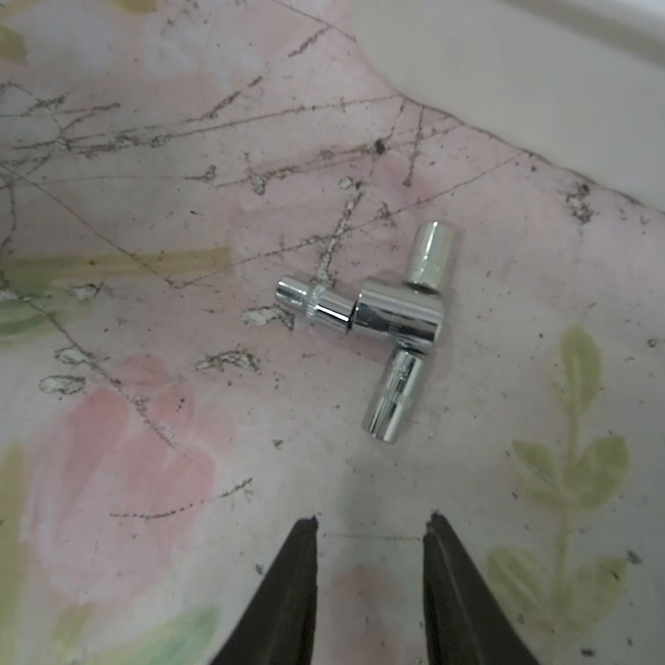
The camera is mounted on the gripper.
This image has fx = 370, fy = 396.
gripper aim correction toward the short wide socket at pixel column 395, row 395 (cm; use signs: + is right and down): (1, -2)
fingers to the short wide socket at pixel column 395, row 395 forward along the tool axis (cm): 3
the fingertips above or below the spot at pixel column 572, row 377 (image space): below
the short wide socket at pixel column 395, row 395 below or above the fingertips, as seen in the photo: above
